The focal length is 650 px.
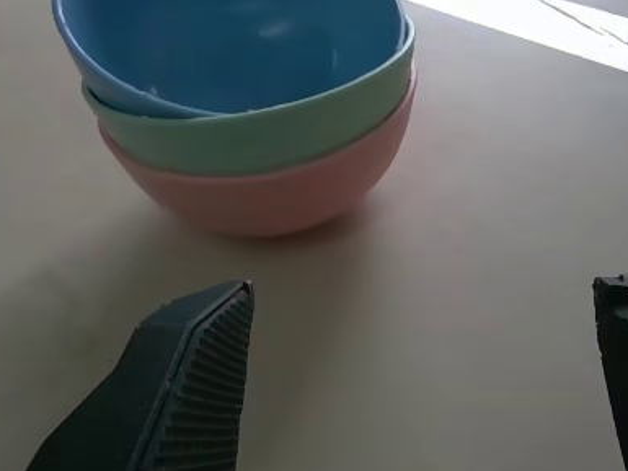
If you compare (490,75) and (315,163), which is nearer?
(315,163)

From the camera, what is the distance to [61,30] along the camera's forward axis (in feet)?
0.742

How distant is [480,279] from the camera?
0.247 metres

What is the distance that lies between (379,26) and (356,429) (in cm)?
16.1

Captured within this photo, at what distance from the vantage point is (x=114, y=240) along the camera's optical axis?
0.953ft

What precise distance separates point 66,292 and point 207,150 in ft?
0.325

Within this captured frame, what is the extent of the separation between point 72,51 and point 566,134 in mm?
220

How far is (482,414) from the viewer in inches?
8.07

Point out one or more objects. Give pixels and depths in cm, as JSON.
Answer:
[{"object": "pink bowl", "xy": [268, 186], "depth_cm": 23.0}, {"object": "green bowl", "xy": [279, 127], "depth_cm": 21.3}]

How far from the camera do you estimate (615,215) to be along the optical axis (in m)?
0.262

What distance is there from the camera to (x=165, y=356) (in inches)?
2.92

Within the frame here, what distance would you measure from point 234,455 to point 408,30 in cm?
19.3

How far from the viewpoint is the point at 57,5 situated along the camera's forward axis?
0.231 m

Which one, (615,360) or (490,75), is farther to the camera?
(490,75)

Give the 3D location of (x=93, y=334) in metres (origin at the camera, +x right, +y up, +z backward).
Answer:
(-0.084, -0.038, -0.254)

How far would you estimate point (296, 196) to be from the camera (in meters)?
0.239

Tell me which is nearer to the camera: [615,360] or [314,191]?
[615,360]

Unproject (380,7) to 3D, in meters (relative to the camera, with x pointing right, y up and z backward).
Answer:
(0.028, 0.094, -0.263)
